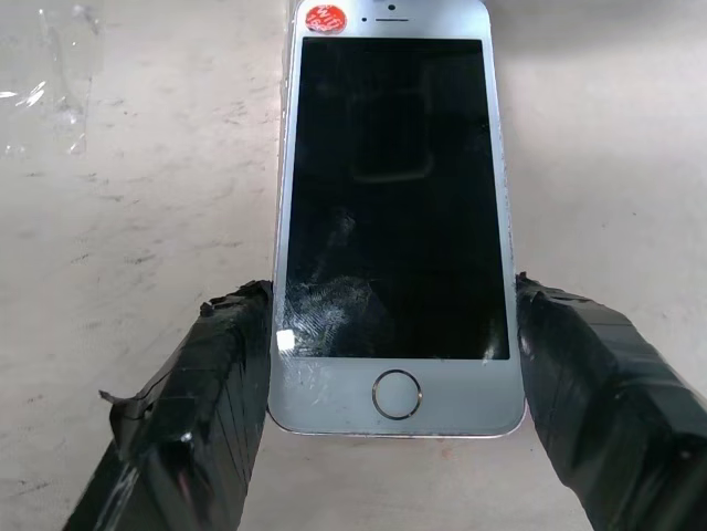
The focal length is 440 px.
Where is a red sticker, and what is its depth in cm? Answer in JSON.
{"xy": [325, 17], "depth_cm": 12.0}
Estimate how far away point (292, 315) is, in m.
0.10
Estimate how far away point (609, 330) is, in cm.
6.9
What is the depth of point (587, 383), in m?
0.07
